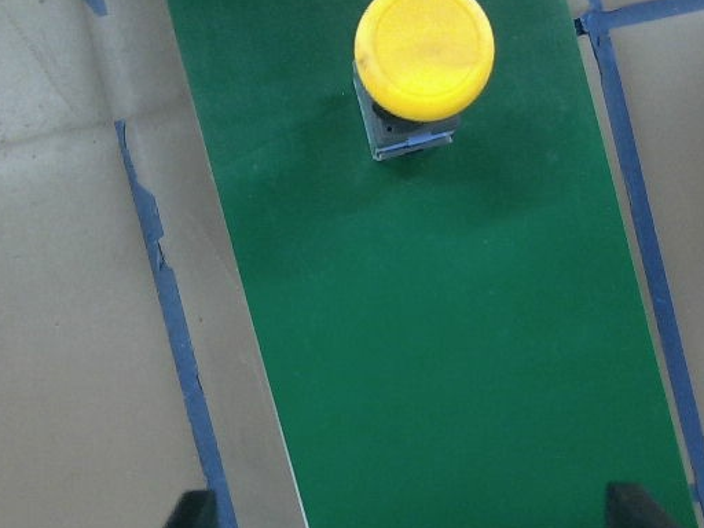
Operator: How far does the camera sit from the spot at pixel (84, 349) in centimetres? Reply in plain English.
Robot: 31.7 cm, roughly.
Operator: Farther one, the spot at pixel (519, 268) or the spot at pixel (653, 168)? Reply in plain English.
Robot: Farther: the spot at pixel (653, 168)
Operator: depth of the spot at pixel (47, 510)
Measure in centimetres. Reply in plain English.
Robot: 31.7 cm.
Operator: Is the spot at pixel (521, 142) more than 10 cm from where the picture was taken? Reply YES or NO.
Robot: YES
